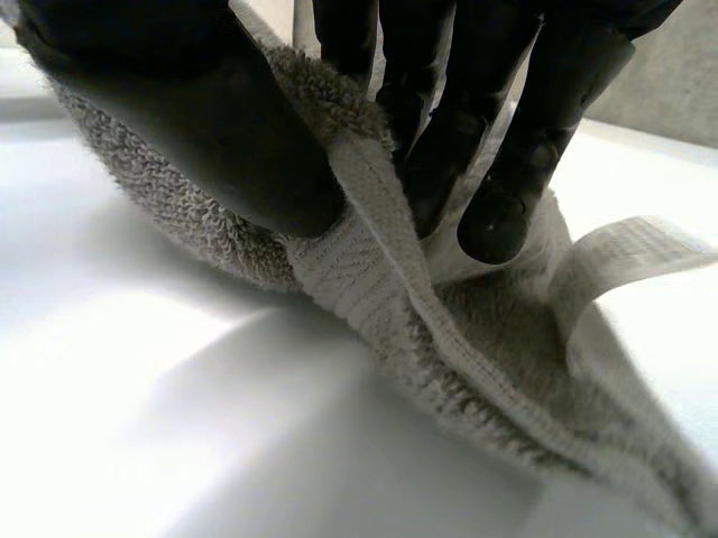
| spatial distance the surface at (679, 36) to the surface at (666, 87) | 0.057 metres. |
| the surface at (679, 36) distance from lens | 0.523 metres. |
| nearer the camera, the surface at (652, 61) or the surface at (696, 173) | The surface at (696, 173). |
